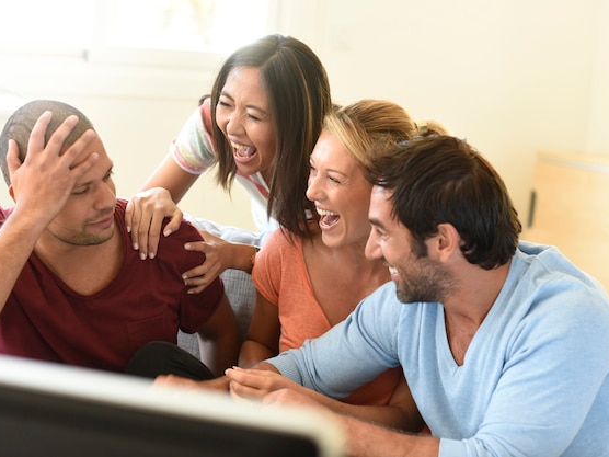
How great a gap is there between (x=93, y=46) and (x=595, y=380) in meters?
2.70

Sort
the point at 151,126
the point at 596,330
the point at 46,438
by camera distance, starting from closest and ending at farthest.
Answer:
the point at 46,438 → the point at 596,330 → the point at 151,126

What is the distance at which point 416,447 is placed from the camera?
1.44m

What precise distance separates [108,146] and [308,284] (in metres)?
2.01

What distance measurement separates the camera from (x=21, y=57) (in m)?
3.50

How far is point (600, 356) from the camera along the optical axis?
54.3 inches

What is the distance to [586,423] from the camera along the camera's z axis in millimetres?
1434

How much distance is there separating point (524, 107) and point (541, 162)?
0.29m

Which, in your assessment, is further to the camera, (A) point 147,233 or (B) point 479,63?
(B) point 479,63

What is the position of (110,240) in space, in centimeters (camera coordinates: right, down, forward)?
(-36, 2, 176)

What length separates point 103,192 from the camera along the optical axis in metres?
1.64

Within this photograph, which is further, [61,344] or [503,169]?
[503,169]

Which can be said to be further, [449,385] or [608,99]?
[608,99]

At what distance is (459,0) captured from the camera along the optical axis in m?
4.13

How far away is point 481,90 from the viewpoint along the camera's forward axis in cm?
426

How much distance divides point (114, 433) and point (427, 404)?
1100 mm

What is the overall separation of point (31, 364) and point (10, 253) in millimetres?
994

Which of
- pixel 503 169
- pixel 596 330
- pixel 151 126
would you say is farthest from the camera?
pixel 503 169

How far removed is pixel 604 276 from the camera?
3855 millimetres

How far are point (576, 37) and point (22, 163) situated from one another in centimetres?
336

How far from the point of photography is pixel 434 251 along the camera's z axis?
1472mm

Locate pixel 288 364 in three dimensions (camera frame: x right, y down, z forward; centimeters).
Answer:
(-3, 25, 171)

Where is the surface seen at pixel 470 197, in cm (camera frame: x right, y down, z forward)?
(25, -5, 143)
